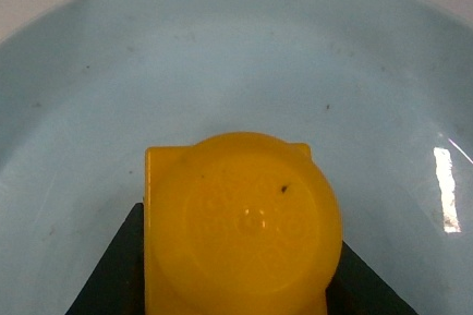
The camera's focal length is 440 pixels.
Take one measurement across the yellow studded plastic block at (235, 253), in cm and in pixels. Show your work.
True size ≈ 3.2 cm
Opposite edges: (145, 253), (339, 253)
Size in pixels = 339 - 145 = 194 px
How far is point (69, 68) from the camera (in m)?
0.127
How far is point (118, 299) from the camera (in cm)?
6.9
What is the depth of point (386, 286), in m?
0.072
